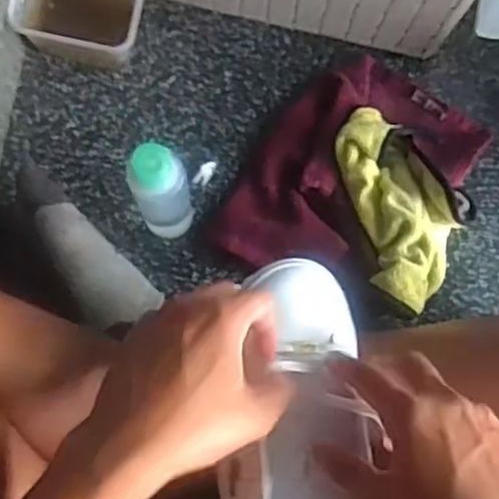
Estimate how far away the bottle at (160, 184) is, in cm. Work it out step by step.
Endpoints: (143, 143), (180, 237)
Physical size ≈ 8.3 cm
Size in pixels = √((180 - 143)² + (237 - 143)²) = 101 px
Focal length ≈ 710 px
Depth = focal length · physical size / size in pixels = 710 · 8.3 / 101 = 58.3 cm
